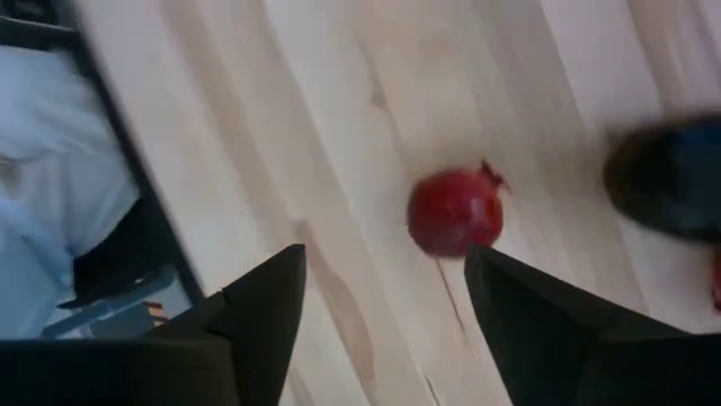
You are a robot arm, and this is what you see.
estimated depth of the dark fruit at (666, 179):
14 centimetres
Distance (the dark fruit at (666, 179), the red round fruit at (453, 212)):
8 centimetres
measured depth of the red round fruit at (453, 212):
18 centimetres
further back: the point at (508, 307) or the point at (41, 142):
the point at (41, 142)
